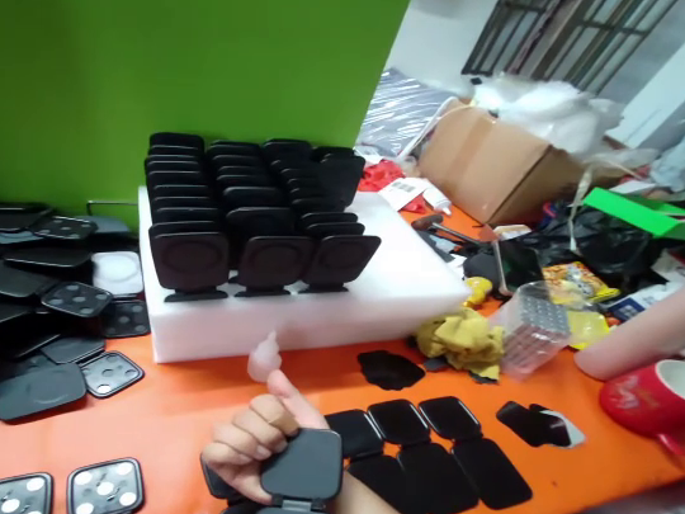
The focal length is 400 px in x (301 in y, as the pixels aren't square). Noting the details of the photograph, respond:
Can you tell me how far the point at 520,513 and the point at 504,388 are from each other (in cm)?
18.4

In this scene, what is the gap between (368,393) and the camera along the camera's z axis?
43.9cm

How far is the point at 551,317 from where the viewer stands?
515 mm

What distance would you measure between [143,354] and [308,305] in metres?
0.208

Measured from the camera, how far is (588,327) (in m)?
0.495

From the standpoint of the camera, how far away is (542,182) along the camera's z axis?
849 mm

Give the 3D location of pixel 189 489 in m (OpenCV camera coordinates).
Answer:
(-0.134, 0.272, 0.290)

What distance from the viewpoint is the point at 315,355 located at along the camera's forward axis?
1.527 ft

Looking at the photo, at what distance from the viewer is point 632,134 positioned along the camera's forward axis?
1965 millimetres

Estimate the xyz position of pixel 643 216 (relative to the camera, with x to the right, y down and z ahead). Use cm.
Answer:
(43.8, -6.7, 68.8)

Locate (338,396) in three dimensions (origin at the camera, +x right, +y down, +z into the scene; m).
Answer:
(-0.004, 0.211, 0.424)

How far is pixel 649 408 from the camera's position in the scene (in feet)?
1.504

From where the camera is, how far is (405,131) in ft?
3.771

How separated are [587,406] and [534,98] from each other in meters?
0.690

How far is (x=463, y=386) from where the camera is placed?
0.483 m

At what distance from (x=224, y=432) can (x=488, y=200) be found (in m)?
0.806

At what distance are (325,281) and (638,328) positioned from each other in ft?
1.325
